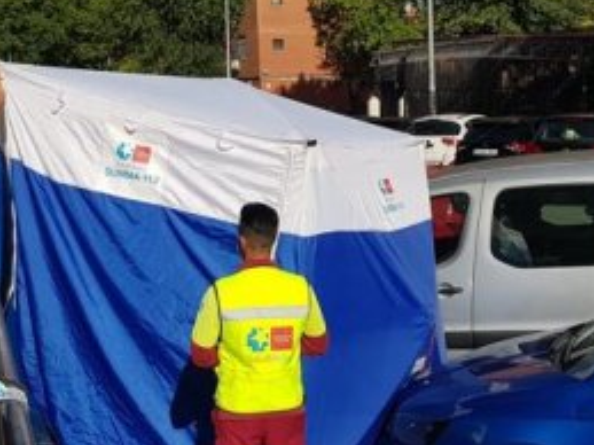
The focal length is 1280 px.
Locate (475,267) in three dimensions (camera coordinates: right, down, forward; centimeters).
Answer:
(109, 27, 783)

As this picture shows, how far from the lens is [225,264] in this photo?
5954mm

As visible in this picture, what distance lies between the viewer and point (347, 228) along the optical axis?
6048 mm

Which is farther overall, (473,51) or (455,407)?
(473,51)

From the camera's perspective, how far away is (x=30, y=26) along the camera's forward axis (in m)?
66.8

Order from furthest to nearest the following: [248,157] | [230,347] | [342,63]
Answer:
[342,63]
[248,157]
[230,347]

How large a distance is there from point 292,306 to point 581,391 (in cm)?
137

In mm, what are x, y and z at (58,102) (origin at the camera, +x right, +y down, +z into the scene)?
(-1167, -589, 6254)

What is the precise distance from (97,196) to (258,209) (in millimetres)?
1445

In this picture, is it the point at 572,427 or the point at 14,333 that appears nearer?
the point at 572,427

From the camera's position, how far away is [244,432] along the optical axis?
16.3 ft

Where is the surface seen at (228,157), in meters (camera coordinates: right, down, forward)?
(-0.32, -0.30, 5.90)

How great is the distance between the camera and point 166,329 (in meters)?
5.97

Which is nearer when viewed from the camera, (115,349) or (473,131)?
(115,349)

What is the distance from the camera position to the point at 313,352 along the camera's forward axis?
5.07 m

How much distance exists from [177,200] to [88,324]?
74 centimetres

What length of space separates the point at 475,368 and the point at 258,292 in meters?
1.66

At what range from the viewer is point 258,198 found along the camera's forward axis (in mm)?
5841

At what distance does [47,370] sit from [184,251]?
92 cm

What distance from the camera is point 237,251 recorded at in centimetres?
595

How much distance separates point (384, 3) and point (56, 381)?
56770 mm

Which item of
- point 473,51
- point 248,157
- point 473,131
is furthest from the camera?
point 473,51

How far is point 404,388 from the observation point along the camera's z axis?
627cm
